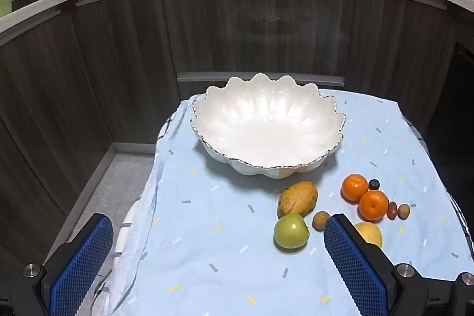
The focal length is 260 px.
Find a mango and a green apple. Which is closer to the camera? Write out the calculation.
Mango: pixel (298, 198), depth ≈ 36.1 cm
Green apple: pixel (290, 230), depth ≈ 31.2 cm
Comparison: 31.2 < 36.1
Closer to the camera: green apple
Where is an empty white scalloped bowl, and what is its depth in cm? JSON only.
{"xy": [266, 125], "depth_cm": 53.8}
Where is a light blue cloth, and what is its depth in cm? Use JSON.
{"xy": [221, 278], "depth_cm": 30.6}
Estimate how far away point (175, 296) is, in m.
0.287
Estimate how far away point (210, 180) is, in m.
0.438
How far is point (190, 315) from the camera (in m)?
0.267
